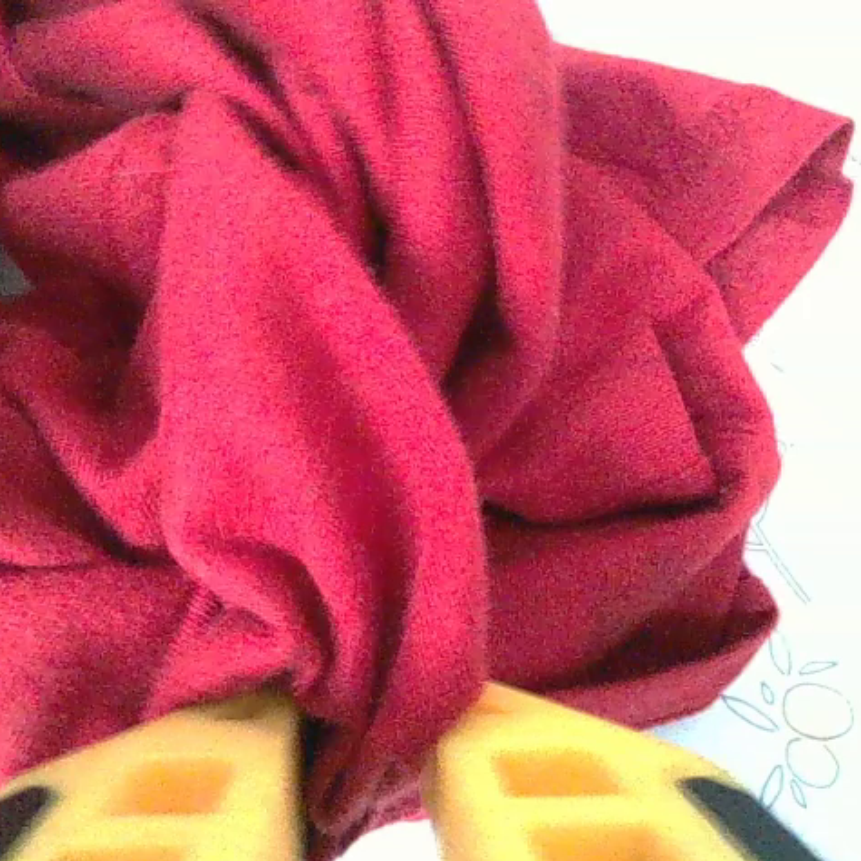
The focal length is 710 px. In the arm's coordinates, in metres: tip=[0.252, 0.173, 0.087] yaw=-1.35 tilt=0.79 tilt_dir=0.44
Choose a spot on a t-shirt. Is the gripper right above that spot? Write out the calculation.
T-shirt: at (314, 399)
Where the gripper would land: (364, 704)
Offset right in the image ≈ 0.001 m
Offset up in the image ≈ 0.032 m
Image right, in the arm's axes = (cos(yaw), sin(yaw)) = (cos(-1.35), sin(-1.35)) = (0.219, -0.976)
Image up, in the arm's axes = (-sin(yaw), cos(yaw)) = (0.976, 0.219)
Move = offset right * image right + offset up * image up = 0.001 * (0.219, -0.976) + 0.032 * (0.976, 0.219) = (0.031, 0.006) m
Target = tip + move = (0.252, 0.173) + (0.031, 0.006) = (0.283, 0.179) m
Length of the move = sqrt(0.031^2 + 0.006^2) = 0.032 m
Lined up (within 0.02 m)? 0.032 >= 0.02, so no
